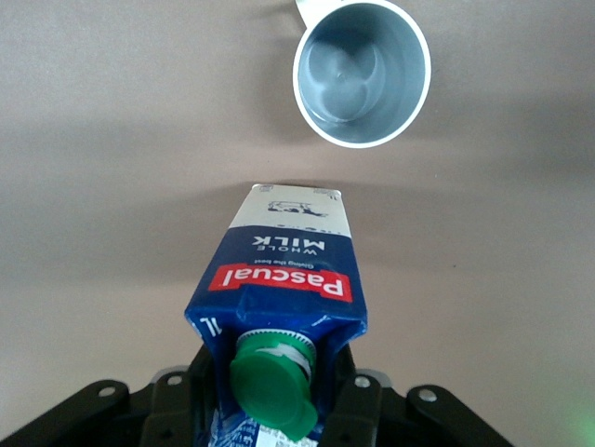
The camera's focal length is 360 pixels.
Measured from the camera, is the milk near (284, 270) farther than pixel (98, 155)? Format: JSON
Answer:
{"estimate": false}
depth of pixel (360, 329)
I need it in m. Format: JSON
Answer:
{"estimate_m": 0.126}
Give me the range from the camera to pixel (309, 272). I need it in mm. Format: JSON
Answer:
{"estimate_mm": 148}
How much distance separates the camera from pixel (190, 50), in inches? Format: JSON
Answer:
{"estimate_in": 11.4}
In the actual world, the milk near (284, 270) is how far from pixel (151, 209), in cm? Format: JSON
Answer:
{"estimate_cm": 23.8}
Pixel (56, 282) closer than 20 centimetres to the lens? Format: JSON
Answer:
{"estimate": false}
